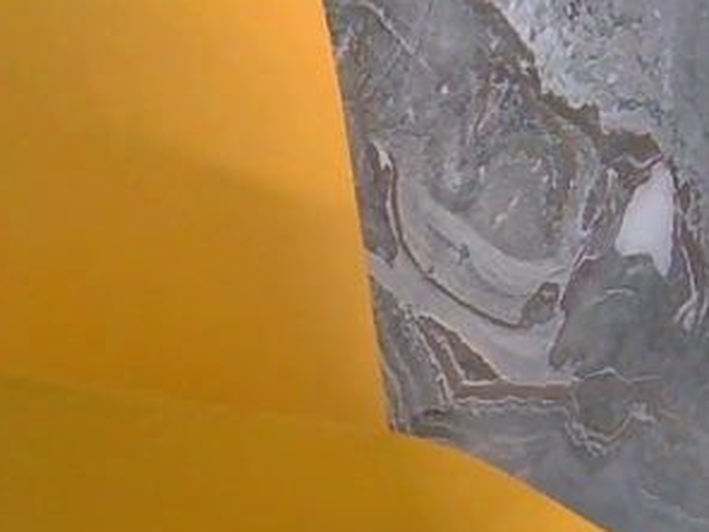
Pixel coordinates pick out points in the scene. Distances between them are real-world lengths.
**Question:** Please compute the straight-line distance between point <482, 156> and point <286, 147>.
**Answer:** ~4 cm

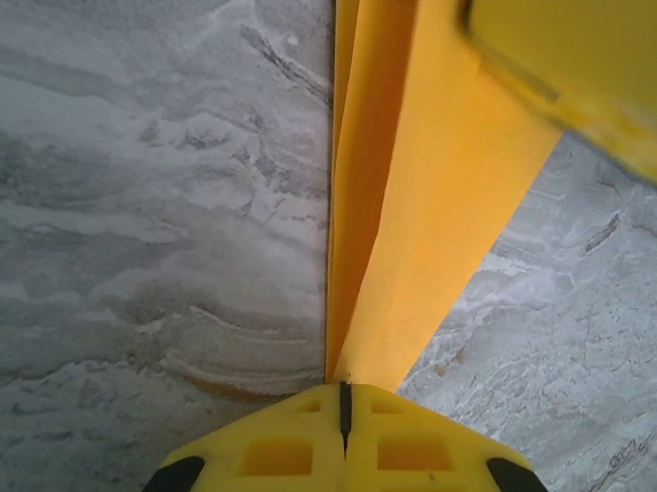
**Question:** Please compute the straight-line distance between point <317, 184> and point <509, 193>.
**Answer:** ~6 cm

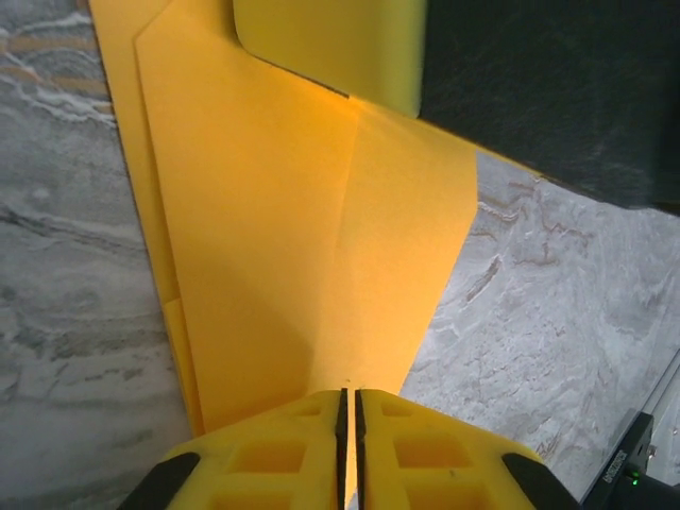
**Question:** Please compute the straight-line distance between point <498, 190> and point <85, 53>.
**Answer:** ~13 cm

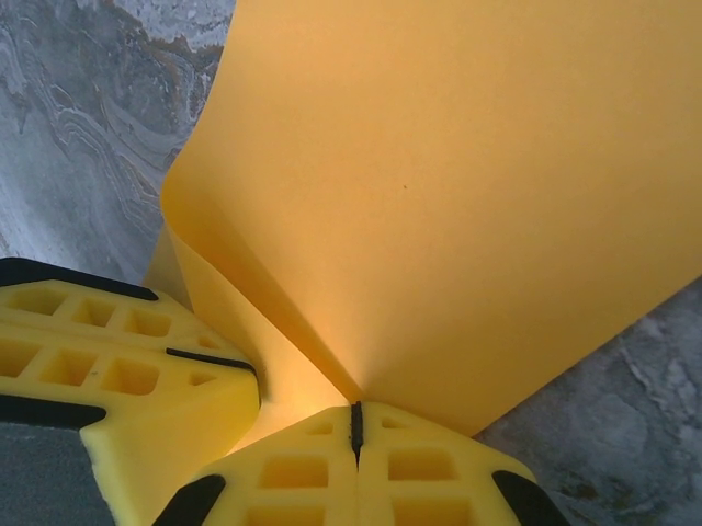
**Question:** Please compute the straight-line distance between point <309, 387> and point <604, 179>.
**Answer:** ~7 cm

